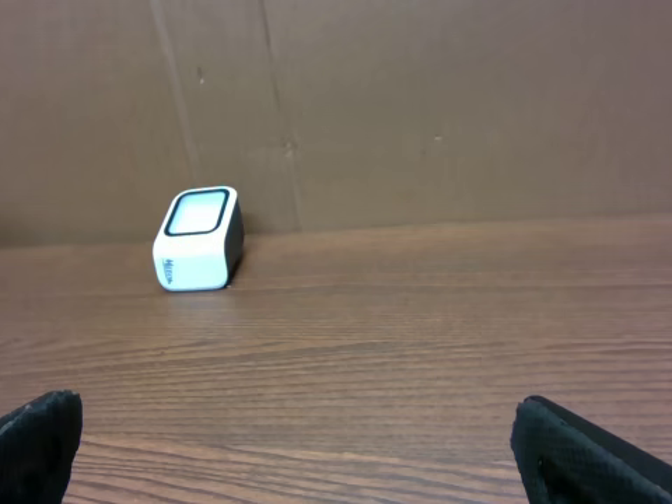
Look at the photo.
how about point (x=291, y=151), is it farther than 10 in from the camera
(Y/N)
Y
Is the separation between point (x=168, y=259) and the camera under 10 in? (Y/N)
N
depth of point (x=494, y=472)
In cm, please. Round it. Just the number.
28
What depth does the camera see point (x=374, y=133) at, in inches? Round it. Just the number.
23
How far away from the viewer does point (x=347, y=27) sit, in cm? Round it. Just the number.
53
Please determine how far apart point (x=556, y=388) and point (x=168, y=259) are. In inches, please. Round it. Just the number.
16
